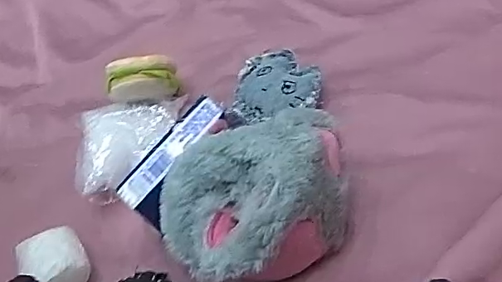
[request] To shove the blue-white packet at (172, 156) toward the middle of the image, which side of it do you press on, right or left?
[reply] Left
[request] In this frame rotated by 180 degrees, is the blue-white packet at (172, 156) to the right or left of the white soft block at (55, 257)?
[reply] Left
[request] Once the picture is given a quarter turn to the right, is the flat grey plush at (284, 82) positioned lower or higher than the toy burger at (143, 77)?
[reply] Lower
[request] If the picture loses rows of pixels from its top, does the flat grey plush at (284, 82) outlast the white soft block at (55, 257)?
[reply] No
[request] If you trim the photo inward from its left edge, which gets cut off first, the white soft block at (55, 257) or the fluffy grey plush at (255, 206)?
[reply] The white soft block
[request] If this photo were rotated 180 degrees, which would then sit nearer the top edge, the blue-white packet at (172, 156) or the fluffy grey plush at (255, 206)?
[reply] The fluffy grey plush
